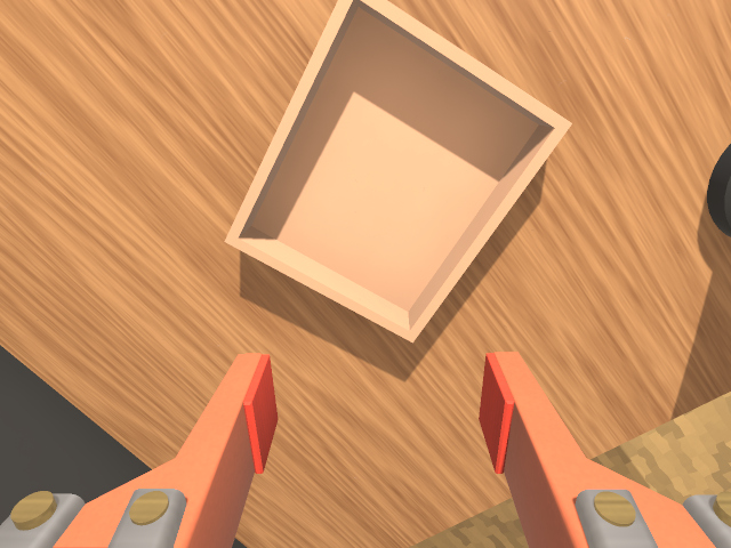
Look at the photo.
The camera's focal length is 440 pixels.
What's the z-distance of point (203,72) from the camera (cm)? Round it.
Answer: 29 cm
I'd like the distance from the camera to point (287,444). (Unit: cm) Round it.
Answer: 40 cm
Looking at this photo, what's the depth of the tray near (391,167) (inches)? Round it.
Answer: 12 in
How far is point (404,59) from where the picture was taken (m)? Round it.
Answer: 0.27 m
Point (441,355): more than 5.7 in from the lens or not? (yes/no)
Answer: Yes
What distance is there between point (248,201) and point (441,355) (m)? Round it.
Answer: 0.19 m
